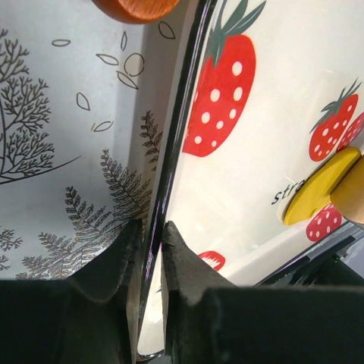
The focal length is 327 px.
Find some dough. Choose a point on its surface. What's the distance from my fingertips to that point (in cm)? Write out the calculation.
Where the fingertips would meet: at (149, 226), depth ≈ 14.9 cm
Dough: at (316, 190), depth ≈ 26.3 cm
Ahead = object depth - fingertip depth = 26.3 - 14.9 = 11.4 cm
Right of the fingertips ≈ 13.4 cm
Down from the fingertips ≈ -1.4 cm
Total distance = √(ahead² + right² + down²) = √(11.4² + 13.4² + (-1.4)²) = 17.6 cm
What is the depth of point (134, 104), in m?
0.108
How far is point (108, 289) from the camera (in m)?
0.071
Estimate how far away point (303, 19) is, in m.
0.130
